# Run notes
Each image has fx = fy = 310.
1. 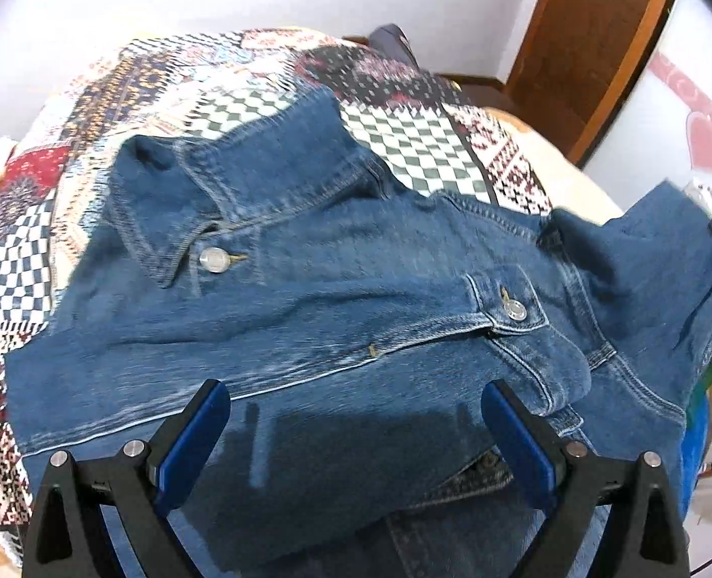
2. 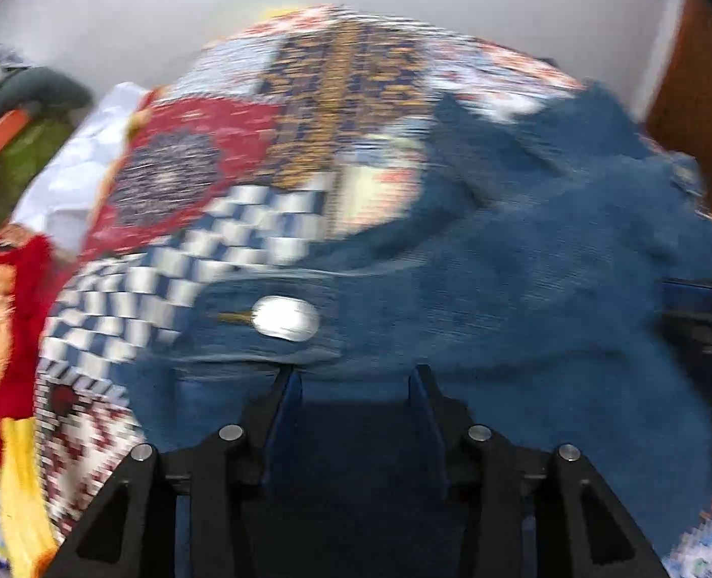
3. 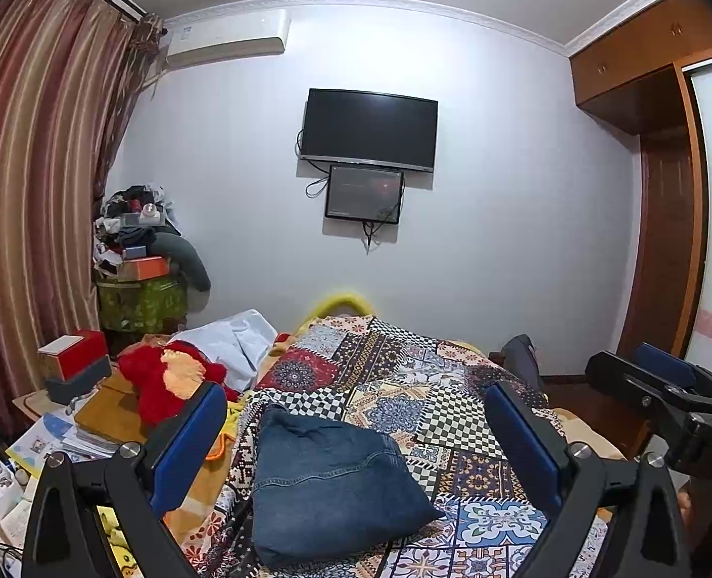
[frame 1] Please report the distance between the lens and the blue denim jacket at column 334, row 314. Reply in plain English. The camera sees the blue denim jacket at column 334, row 314 at a depth of 17.9 centimetres.
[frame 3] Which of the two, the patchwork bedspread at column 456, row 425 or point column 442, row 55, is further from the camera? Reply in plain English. Between the patchwork bedspread at column 456, row 425 and point column 442, row 55, the more distant from the lens is point column 442, row 55.
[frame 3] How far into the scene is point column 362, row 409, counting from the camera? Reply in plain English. The camera sees point column 362, row 409 at a depth of 65.3 centimetres.
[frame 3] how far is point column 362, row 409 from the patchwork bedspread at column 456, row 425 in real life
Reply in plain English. The estimated distance from point column 362, row 409 to the patchwork bedspread at column 456, row 425 is 21.0 centimetres.
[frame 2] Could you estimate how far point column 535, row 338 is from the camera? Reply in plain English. From where the picture was taken, point column 535, row 338 is about 11.8 centimetres away.
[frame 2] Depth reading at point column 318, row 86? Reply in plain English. The z-distance from the camera to point column 318, row 86 is 28.0 centimetres.
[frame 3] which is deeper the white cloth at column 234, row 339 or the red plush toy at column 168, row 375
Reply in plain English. Seen from the camera, of the white cloth at column 234, row 339 and the red plush toy at column 168, row 375 the further one is the white cloth.
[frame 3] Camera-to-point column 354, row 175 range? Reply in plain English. The distance from the camera to point column 354, row 175 is 162.1 centimetres.
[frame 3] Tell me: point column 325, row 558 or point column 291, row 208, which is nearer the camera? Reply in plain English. Of point column 325, row 558 and point column 291, row 208, the shallower in depth is point column 325, row 558.
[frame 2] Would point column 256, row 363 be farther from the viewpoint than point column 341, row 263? no
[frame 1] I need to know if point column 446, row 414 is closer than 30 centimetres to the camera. yes
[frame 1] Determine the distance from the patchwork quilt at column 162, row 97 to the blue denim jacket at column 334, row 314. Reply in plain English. The patchwork quilt at column 162, row 97 and the blue denim jacket at column 334, row 314 are 34.2 centimetres apart.
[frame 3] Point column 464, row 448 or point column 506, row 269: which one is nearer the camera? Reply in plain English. Between point column 464, row 448 and point column 506, row 269, the one more in the foreground is point column 464, row 448.
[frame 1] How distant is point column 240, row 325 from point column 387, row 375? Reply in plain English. The estimated distance from point column 240, row 325 to point column 387, row 375 is 8.9 centimetres.
